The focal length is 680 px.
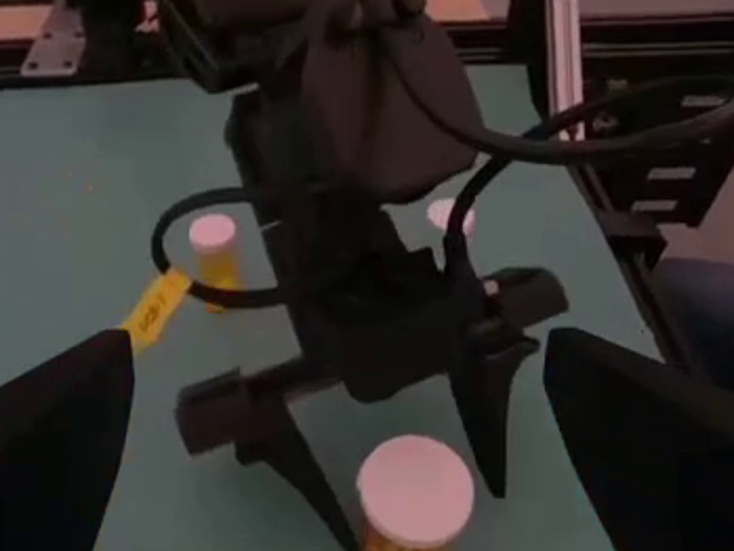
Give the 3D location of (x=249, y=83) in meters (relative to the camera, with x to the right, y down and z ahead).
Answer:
(-0.049, -0.079, 0.274)

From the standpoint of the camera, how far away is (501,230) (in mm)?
474

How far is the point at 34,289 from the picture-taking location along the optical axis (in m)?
0.414

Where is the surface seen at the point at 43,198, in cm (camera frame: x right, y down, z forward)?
(-23.6, -5.6, 47.0)

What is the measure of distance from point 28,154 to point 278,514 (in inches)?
13.75

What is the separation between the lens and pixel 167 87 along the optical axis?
0.570m

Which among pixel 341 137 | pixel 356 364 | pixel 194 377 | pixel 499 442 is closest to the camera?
pixel 341 137

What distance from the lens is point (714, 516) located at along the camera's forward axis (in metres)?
0.078

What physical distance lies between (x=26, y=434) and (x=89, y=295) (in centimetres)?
37.1

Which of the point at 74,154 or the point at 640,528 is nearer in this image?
the point at 640,528

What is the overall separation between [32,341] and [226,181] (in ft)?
0.586

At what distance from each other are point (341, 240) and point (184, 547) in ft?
0.547

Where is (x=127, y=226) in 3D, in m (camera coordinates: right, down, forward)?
(-0.167, -0.034, 0.457)

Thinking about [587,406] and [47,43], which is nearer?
[587,406]

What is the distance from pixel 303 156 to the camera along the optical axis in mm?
251

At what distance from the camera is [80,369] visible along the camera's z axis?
0.283ft

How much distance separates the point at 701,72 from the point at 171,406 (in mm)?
544

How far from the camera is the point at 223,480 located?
34.1 cm

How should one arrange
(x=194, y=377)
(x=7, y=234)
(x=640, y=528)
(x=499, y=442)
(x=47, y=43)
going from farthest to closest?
(x=47, y=43), (x=7, y=234), (x=194, y=377), (x=499, y=442), (x=640, y=528)

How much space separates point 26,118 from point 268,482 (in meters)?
0.382

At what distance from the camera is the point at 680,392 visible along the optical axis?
0.086 m

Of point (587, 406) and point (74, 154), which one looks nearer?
point (587, 406)

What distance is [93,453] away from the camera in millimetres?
87
